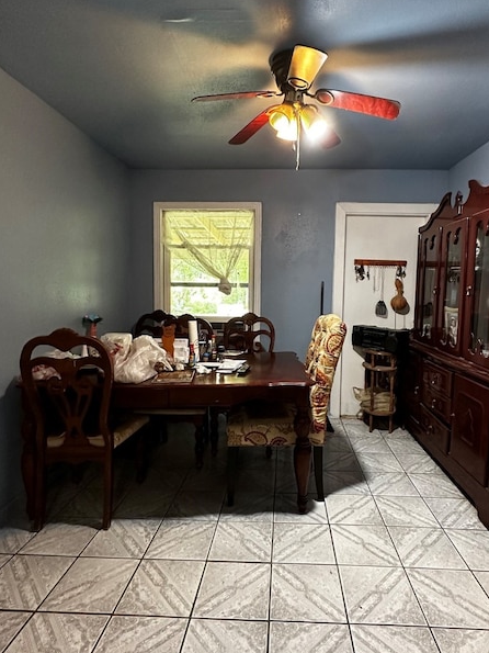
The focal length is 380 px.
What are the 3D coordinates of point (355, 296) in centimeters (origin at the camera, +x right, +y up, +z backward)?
(110, 30, -355)

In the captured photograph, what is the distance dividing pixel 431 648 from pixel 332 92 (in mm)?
2206

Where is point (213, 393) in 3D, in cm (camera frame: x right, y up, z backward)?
(-15, -35, -203)

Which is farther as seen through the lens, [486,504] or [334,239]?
[334,239]

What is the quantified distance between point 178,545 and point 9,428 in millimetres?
1129

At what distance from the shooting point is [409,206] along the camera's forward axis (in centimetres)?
339

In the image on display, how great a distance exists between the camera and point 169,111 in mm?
2378

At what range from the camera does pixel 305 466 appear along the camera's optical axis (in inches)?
81.9

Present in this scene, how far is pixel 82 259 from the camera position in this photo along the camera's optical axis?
2.91 m

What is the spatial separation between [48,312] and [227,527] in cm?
171

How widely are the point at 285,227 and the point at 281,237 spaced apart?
102 millimetres

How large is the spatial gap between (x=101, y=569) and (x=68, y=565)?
0.52 feet

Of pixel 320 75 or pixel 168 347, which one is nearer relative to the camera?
pixel 320 75

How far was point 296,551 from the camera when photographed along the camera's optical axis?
1828mm

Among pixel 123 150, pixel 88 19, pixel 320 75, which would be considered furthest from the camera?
pixel 123 150

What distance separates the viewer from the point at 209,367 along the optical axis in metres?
2.37

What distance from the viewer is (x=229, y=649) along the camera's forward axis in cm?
136

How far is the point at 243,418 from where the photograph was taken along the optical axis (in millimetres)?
2238

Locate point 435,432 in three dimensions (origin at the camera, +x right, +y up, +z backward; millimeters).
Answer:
(1369, -747, -2593)

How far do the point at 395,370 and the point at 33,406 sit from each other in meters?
2.67

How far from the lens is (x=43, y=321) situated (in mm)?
2471

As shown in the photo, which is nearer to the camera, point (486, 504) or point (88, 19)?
point (88, 19)

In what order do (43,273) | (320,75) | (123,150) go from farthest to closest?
1. (123,150)
2. (43,273)
3. (320,75)
